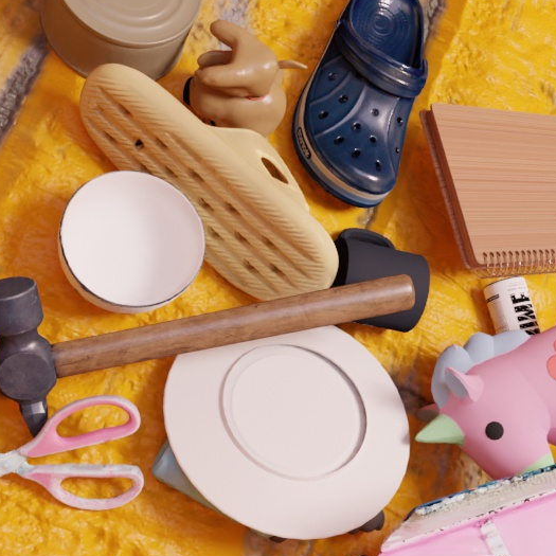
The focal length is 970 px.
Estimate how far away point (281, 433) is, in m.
0.778
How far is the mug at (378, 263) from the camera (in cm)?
86.8
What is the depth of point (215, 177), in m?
0.778
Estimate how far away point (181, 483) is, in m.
0.747
